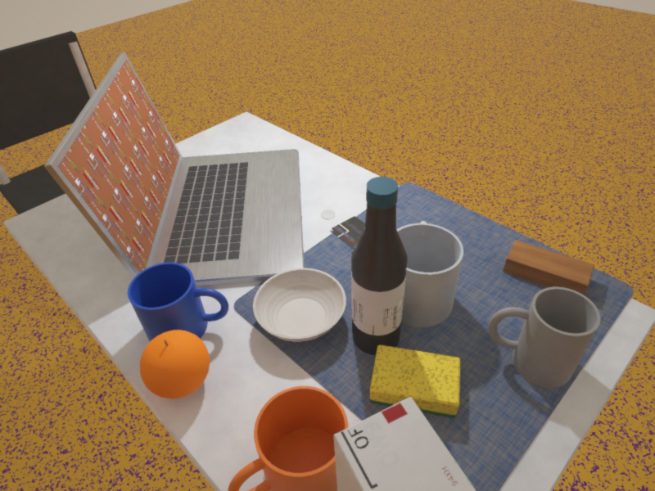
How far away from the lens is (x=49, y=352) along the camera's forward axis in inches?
65.12

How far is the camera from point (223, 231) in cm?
74.8

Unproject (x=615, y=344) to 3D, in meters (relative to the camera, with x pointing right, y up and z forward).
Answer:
(0.351, -0.120, 0.581)

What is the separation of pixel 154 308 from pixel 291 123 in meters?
2.39

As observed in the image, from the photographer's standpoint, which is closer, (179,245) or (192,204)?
(179,245)

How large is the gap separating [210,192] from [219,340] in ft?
1.02

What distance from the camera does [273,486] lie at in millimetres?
439

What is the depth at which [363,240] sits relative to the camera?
1.592 feet

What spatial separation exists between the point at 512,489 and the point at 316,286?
326 mm

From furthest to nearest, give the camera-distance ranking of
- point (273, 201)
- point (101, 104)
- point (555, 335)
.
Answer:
1. point (273, 201)
2. point (101, 104)
3. point (555, 335)

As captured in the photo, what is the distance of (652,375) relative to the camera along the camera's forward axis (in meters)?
1.49

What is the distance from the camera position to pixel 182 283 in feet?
2.04

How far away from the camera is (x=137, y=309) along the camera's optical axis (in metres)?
0.56

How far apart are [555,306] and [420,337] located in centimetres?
16.0

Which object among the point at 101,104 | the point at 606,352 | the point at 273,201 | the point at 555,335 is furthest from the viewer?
the point at 273,201

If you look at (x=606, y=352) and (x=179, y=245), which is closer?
(x=606, y=352)

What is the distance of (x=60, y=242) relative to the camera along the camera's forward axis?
768mm

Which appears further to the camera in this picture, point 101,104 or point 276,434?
point 101,104

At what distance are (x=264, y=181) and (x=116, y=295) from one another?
315 mm

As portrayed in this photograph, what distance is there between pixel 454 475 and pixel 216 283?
0.45 metres

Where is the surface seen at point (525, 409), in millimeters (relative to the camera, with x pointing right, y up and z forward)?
(217, -180, 522)

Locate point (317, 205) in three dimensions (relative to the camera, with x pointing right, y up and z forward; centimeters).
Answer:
(-1.7, 6.8, 81.1)

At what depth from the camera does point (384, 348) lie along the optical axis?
55.4 cm
